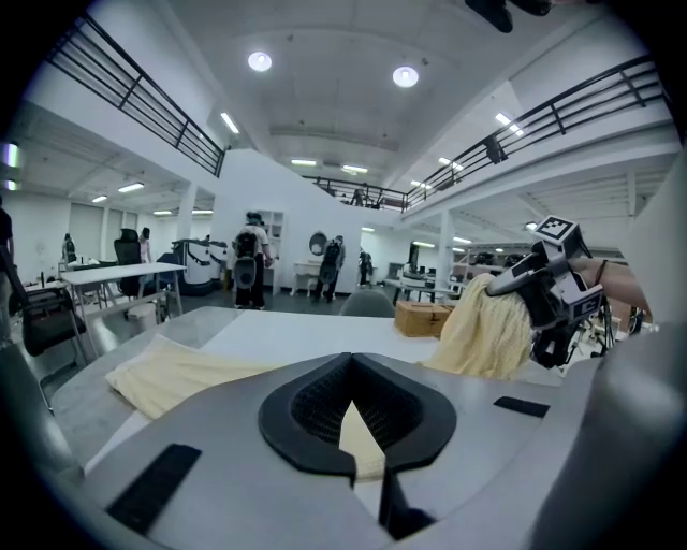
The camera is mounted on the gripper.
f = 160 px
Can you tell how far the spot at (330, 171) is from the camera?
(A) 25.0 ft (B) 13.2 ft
A
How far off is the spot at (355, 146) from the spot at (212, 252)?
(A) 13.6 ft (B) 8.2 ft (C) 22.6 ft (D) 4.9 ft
C
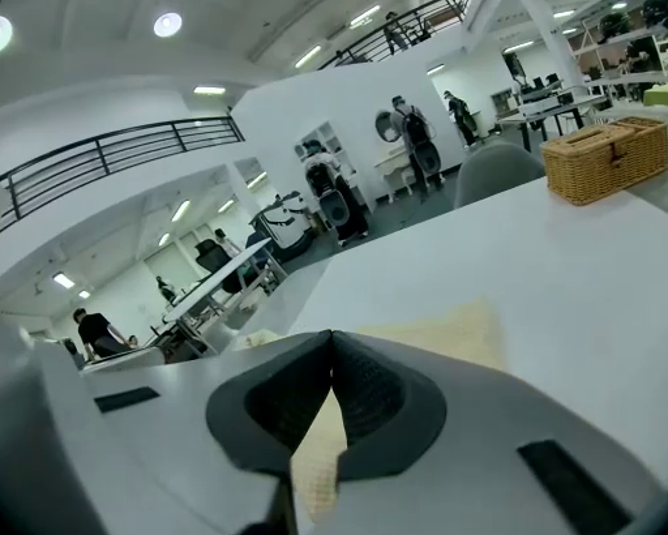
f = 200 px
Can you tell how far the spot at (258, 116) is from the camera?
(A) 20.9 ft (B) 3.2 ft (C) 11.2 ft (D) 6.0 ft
C
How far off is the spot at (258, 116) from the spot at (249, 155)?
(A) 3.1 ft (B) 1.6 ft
A
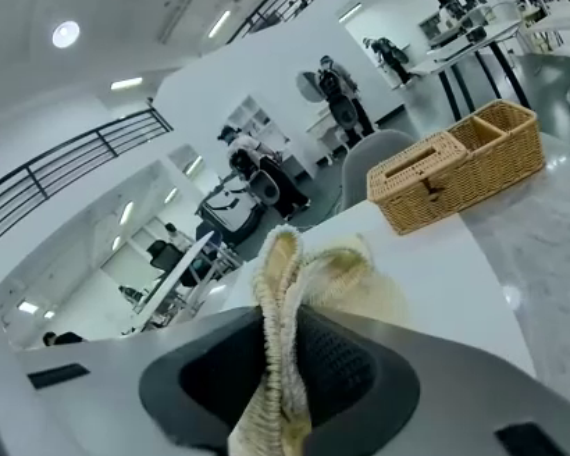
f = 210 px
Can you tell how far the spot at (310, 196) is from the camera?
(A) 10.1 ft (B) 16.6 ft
A
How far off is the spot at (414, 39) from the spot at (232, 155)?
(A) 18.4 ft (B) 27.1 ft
A
